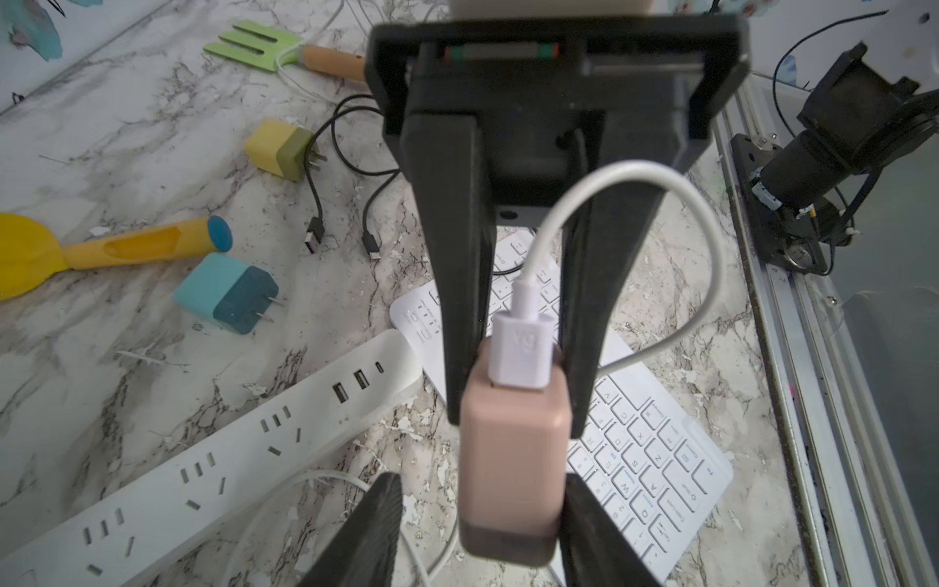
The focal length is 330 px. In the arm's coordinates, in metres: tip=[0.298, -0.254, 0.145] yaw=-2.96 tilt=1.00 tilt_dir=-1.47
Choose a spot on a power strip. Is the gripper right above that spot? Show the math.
Power strip: at (228, 458)
Spot straight below the gripper: (474, 485)
Error right in the image ≈ -0.123 m
Error up in the image ≈ 0.016 m
Image right, in the arm's axes = (cos(yaw), sin(yaw)) = (cos(-2.96), sin(-2.96)) = (-0.984, -0.181)
Image up, in the arm's axes = (-sin(yaw), cos(yaw)) = (0.181, -0.984)
Move = error right · image right + error up · image up = -0.123 · (-0.984, -0.181) + 0.016 · (0.181, -0.984) = (0.124, 0.007) m
Target = tip + move = (0.298, -0.254) + (0.124, 0.007) = (0.422, -0.247) m
Length of the move = √(0.124² + 0.007²) = 0.124 m
Lined up (within 0.02 m)? 0.124 ≥ 0.02, so no
